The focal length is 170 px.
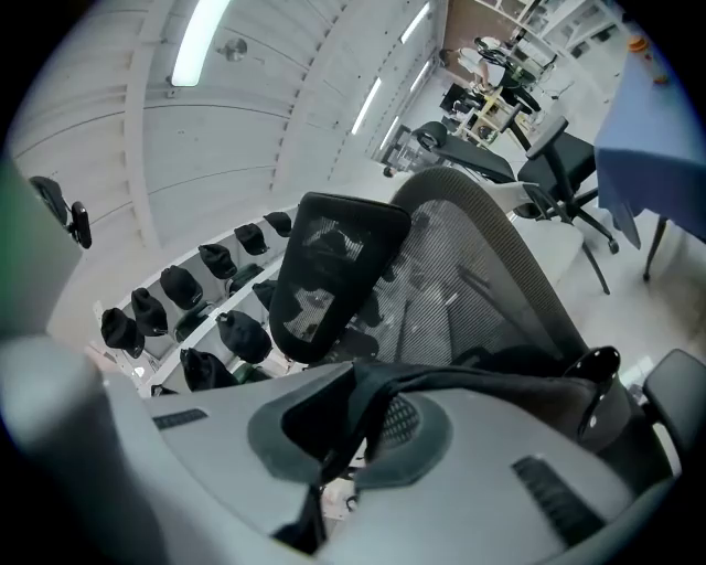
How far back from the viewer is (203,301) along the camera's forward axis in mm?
736

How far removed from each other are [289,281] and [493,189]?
37.10 inches

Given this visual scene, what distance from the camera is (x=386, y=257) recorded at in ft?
0.801

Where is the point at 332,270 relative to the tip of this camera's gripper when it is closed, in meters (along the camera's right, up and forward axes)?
(-0.031, 0.071, 0.160)

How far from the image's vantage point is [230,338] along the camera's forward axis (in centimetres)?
53.1

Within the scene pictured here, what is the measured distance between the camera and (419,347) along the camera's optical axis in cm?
29.2

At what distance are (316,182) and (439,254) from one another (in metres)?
4.102

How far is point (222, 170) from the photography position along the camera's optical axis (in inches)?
55.14

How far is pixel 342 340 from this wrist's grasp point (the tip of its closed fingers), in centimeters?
26.6

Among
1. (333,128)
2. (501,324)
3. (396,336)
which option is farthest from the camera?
(333,128)

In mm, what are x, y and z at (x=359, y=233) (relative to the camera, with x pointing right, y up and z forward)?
(4, 65, 217)

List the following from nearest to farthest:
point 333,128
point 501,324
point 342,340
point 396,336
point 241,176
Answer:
1. point 501,324
2. point 396,336
3. point 342,340
4. point 241,176
5. point 333,128

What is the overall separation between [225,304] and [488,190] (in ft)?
4.423

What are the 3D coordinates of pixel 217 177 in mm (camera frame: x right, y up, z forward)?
(-1598, 1210, 1402)

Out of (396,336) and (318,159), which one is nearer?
(396,336)

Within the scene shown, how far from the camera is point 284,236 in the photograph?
1166 mm

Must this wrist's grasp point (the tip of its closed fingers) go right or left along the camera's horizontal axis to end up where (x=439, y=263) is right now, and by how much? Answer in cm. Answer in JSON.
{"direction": "right", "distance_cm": 13.2}

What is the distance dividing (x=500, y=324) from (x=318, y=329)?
0.330 metres

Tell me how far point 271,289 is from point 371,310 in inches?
22.14

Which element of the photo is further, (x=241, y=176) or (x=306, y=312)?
(x=241, y=176)

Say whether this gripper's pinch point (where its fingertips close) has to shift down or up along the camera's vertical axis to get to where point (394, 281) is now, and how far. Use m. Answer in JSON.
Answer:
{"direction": "up", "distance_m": 0.053}

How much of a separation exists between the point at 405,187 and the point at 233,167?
2.377 metres

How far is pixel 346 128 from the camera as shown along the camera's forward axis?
3.004 m

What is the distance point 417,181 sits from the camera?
213 millimetres

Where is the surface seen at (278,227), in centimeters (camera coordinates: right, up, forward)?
(-57.5, 39.9, 113.6)

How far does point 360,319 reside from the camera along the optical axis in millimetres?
330
